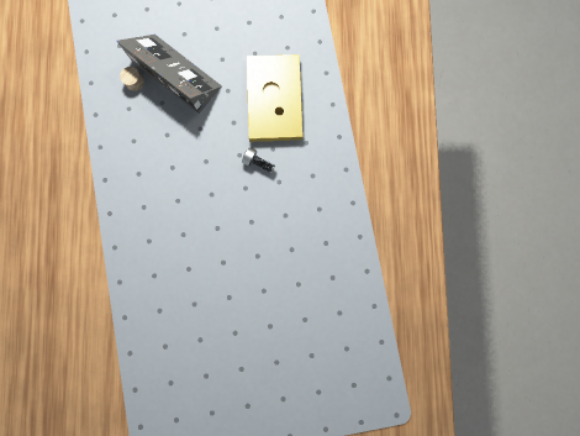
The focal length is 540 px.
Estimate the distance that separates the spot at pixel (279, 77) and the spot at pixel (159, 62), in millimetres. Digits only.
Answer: 151
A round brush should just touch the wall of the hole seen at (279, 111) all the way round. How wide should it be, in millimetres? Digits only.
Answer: 12
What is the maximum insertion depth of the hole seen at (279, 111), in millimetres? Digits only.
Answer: 16
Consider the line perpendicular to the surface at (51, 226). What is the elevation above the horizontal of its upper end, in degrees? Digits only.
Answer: 90
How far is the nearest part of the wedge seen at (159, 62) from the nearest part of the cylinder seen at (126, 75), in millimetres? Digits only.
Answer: 7
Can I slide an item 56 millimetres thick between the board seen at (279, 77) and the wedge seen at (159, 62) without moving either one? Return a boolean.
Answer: false
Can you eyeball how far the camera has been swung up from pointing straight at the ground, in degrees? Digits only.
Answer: 5
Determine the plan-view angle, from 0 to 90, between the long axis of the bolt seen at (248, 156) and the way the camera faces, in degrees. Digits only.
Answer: 64
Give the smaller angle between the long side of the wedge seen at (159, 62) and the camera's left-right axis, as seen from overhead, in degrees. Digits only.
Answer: 38
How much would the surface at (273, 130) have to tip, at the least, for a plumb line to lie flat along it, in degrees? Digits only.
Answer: 90
